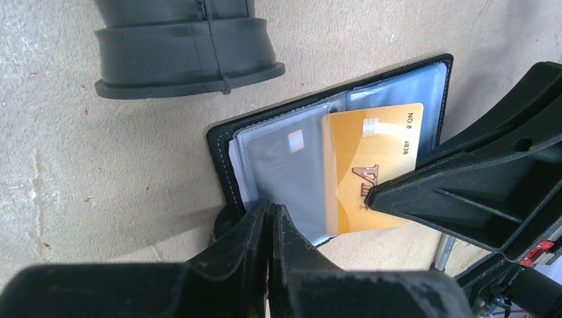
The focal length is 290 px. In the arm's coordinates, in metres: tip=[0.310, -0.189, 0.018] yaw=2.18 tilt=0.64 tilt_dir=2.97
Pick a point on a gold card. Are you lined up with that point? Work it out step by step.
Gold card: at (378, 165)
Where the gripper would land, going straight down: (262, 199)
Gap right in the image ≈ 0.065 m
Gap up in the image ≈ 0.014 m
Image right, in the arm's axes = (cos(yaw), sin(yaw)) = (cos(2.18), sin(2.18)) = (-0.572, 0.820)
Image up, in the arm's axes = (-sin(yaw), cos(yaw)) = (-0.820, -0.572)
Move = gap right × image right + gap up × image up = 0.065 × (-0.572, 0.820) + 0.014 × (-0.820, -0.572) = (-0.049, 0.045) m
Goal = tip + move = (0.310, -0.189) + (-0.049, 0.045) = (0.261, -0.144) m
Length of the move = √((-0.049)² + 0.045²) = 0.067 m
Lined up (within 0.02 m)? 0.067 ≥ 0.02, so no
